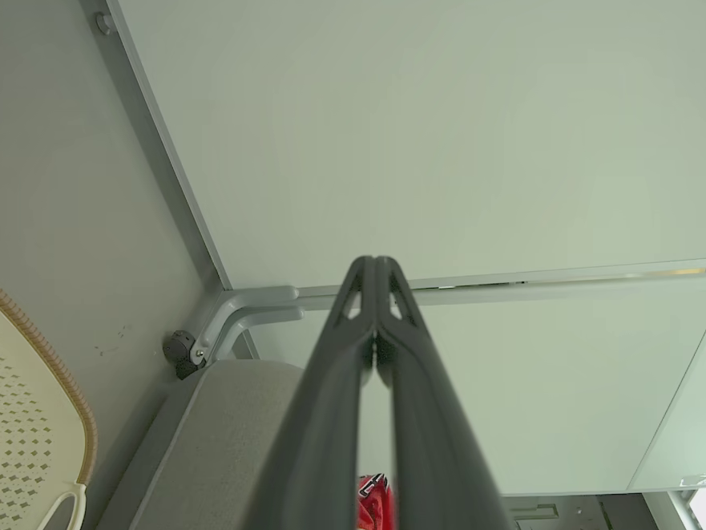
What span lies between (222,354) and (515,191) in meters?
0.716

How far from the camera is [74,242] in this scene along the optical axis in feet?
1.987

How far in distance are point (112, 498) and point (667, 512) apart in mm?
4543

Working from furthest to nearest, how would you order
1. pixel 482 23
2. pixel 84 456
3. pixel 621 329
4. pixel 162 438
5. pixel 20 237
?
pixel 621 329, pixel 162 438, pixel 482 23, pixel 20 237, pixel 84 456

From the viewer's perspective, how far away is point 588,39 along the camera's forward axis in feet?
1.885

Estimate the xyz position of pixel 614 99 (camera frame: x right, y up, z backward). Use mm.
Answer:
(438, 276, -625)

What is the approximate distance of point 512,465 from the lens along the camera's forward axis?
1.328 m

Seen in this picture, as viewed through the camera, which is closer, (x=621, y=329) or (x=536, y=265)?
(x=536, y=265)

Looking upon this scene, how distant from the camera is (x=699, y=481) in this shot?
1.324 metres

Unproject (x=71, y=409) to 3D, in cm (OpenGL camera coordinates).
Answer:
(-30.6, -15.8, -43.1)

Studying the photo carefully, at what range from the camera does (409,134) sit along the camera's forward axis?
69.2 centimetres

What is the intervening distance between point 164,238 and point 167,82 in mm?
309

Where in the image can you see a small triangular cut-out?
(353, 305)

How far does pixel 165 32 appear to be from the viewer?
621 millimetres

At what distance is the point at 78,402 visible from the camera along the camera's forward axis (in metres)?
0.432

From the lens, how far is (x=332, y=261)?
877 millimetres

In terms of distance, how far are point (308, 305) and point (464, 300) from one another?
0.369 meters

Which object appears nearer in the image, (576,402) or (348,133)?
(348,133)
